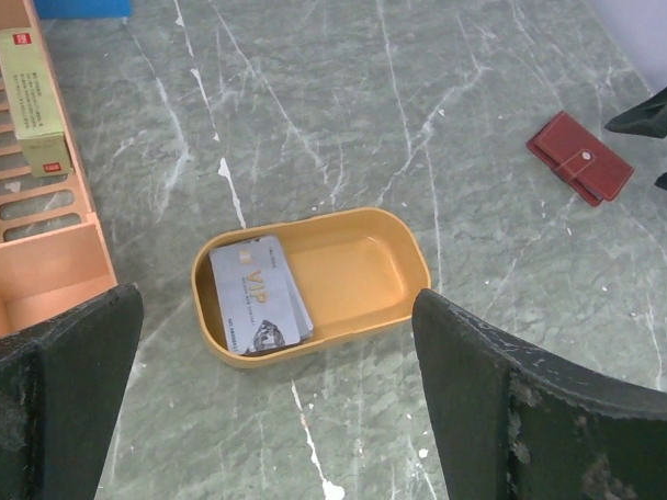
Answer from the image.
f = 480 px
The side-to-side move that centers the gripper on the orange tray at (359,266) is six centimetres right.
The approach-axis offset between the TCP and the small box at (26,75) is twenty-five centimetres.
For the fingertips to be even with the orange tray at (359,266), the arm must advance seventeen centimetres.
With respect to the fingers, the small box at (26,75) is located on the left.
